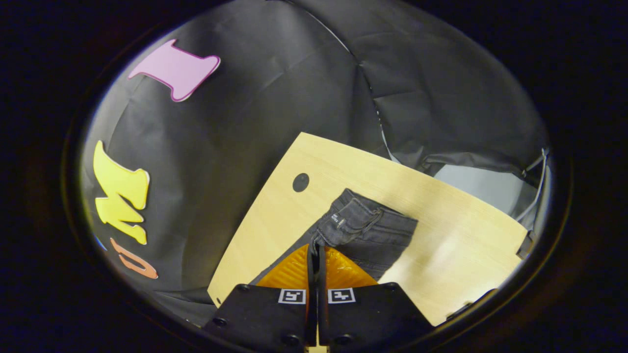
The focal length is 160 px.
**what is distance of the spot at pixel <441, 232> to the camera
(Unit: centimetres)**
18.7 cm

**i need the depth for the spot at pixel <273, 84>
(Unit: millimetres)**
372 mm

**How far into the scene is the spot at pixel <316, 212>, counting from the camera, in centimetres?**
35.5 cm

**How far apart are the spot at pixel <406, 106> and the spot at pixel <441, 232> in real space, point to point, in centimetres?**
67.5 cm

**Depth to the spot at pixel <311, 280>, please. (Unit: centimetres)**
7.9 cm

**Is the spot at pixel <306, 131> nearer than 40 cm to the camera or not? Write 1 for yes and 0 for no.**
0

